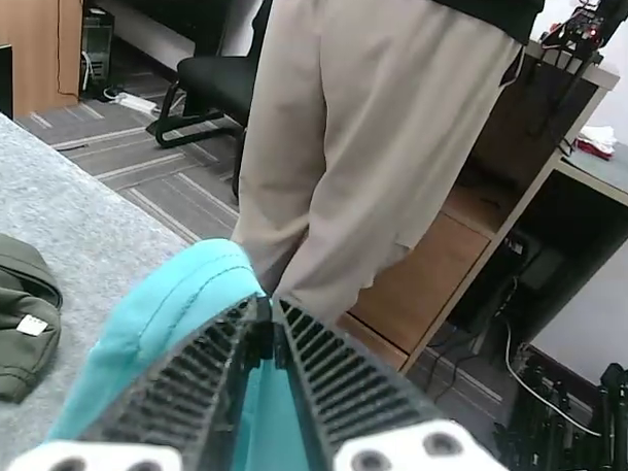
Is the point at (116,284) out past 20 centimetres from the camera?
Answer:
yes
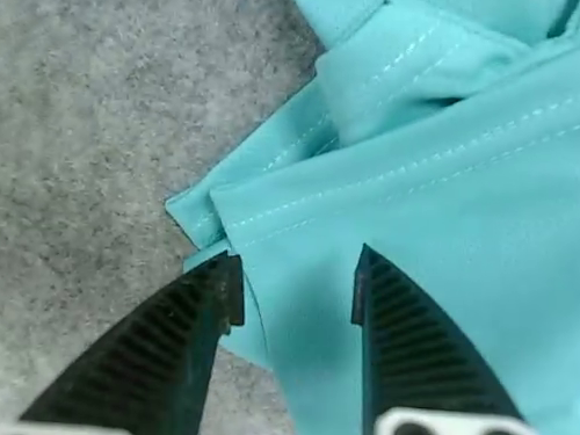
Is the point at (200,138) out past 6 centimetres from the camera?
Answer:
yes
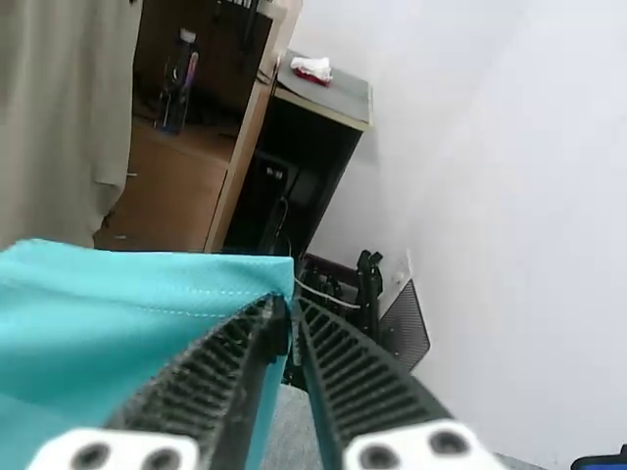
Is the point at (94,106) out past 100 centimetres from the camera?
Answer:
no
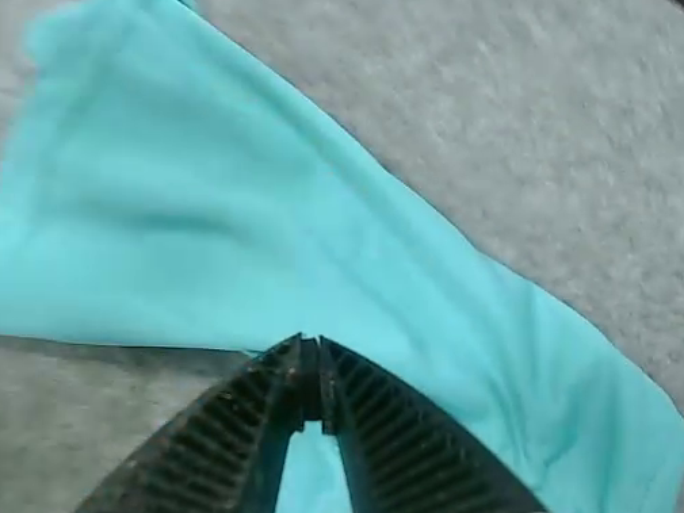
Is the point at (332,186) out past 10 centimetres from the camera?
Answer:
yes
